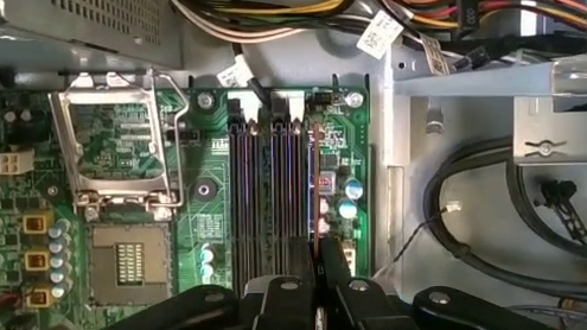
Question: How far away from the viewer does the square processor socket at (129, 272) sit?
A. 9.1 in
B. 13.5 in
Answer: A.

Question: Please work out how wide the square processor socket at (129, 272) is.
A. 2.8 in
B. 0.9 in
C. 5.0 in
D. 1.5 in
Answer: D.

